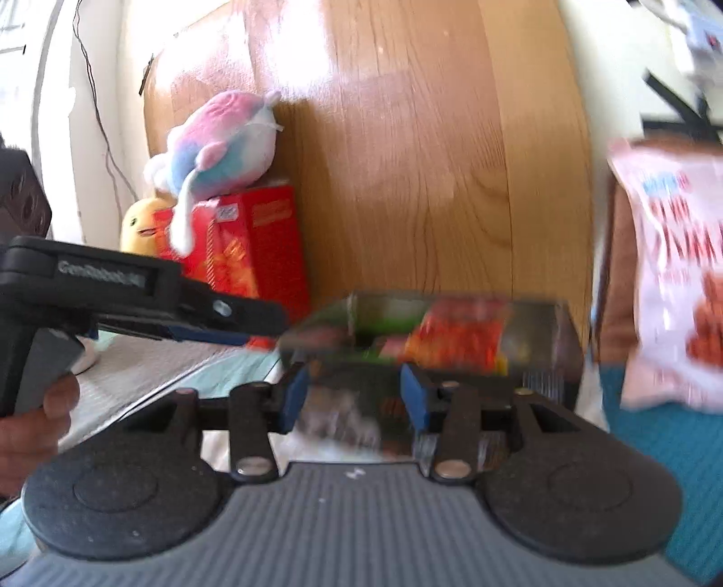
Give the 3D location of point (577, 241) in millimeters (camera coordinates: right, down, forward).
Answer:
(210, -48, 266)

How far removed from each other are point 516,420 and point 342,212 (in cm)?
33.5

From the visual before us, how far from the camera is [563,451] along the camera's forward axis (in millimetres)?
54

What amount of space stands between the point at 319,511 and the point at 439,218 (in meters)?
0.314

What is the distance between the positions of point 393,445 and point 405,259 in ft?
0.709

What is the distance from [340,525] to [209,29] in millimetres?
610

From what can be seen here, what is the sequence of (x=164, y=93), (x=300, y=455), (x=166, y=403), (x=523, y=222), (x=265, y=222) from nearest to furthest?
(x=166, y=403) < (x=300, y=455) < (x=523, y=222) < (x=265, y=222) < (x=164, y=93)

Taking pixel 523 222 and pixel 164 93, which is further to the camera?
pixel 164 93

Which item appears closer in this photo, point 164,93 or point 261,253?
point 261,253

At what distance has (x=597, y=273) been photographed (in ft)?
0.872

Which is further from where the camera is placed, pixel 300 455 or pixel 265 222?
pixel 265 222

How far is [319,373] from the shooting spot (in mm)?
200

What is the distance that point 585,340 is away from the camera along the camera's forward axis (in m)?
0.280

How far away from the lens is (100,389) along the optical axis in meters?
0.259

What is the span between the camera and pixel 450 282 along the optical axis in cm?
34.8

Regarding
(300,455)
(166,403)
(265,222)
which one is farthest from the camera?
(265,222)

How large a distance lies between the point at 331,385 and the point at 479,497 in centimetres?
15.4

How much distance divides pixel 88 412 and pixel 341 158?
36.8 centimetres

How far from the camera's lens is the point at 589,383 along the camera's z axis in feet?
0.740

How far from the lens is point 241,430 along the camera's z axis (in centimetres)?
6.7

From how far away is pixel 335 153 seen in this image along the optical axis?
35.7 centimetres

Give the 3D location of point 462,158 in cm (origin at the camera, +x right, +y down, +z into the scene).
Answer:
(10.3, -12.7, 29.1)

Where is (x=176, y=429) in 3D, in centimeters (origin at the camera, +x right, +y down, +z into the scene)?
(-4.1, 3.1, 6.5)
